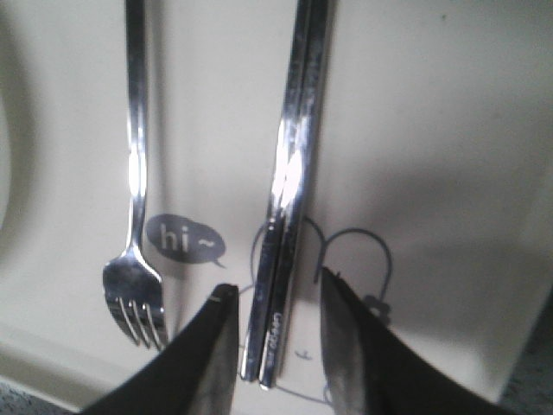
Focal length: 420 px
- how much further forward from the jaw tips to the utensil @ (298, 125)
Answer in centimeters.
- 3.4 cm.
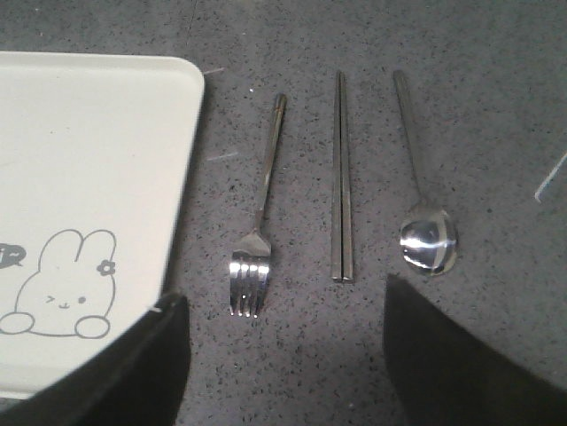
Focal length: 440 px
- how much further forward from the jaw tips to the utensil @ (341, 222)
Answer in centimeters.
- 17.5 cm.
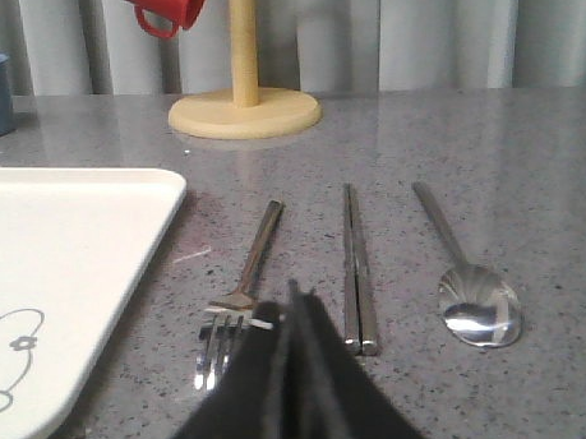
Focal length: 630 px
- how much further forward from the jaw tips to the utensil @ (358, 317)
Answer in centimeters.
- 15.4 cm.
